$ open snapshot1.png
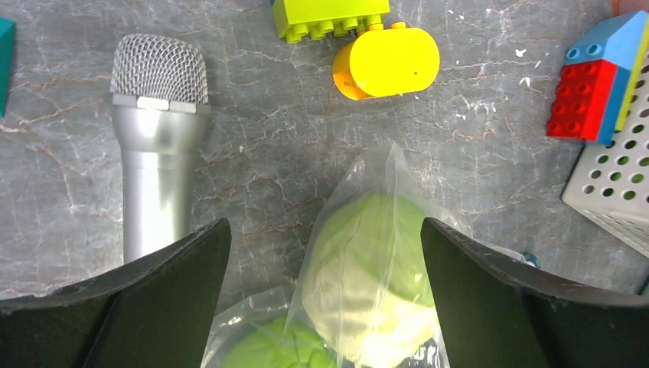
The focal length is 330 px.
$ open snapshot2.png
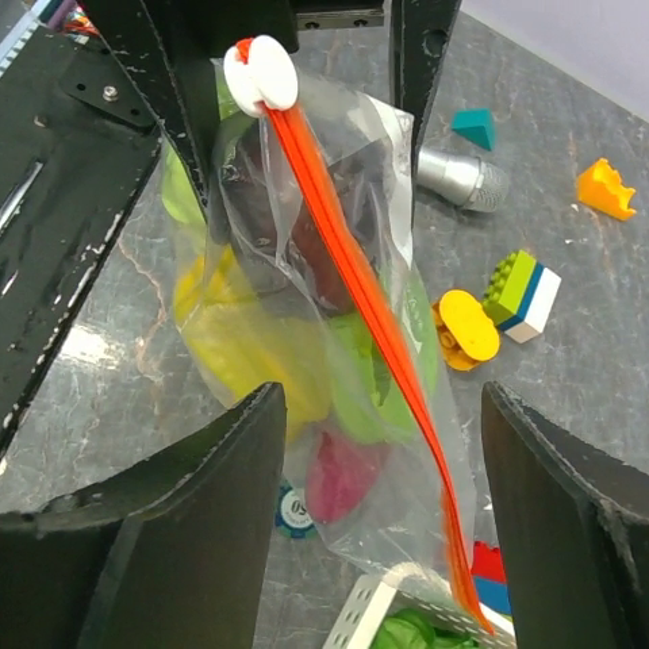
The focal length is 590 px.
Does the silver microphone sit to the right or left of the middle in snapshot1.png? left
